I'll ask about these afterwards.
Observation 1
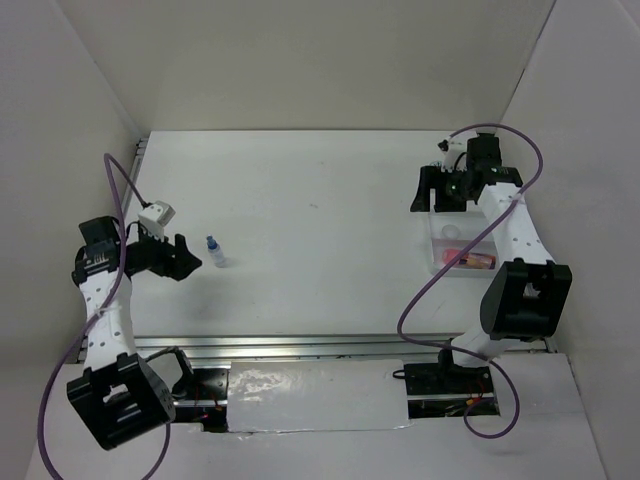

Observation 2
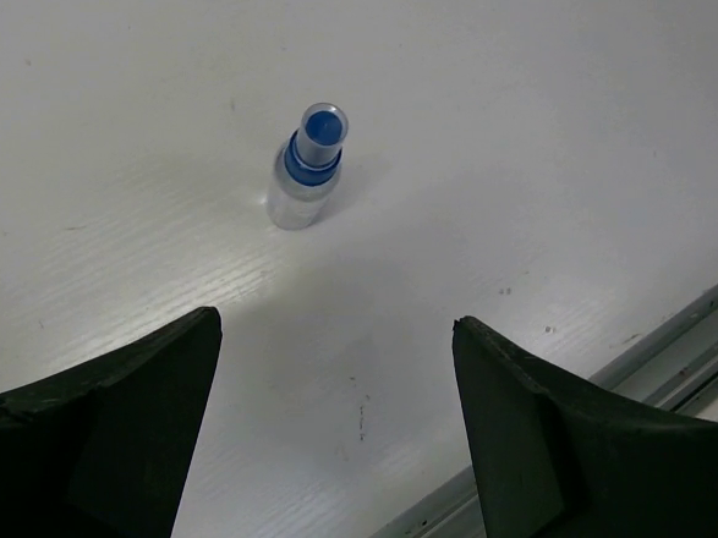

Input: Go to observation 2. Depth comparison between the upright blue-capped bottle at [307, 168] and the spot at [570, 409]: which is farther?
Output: the upright blue-capped bottle at [307, 168]
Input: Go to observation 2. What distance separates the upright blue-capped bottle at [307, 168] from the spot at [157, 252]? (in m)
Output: roughly 0.130 meters
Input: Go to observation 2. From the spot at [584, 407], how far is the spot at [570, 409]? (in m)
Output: roughly 0.003 meters
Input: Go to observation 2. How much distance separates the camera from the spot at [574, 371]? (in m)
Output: roughly 0.328 meters
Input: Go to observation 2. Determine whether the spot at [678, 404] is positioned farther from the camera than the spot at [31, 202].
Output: yes
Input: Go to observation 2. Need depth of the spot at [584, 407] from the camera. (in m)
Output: roughly 0.078 meters
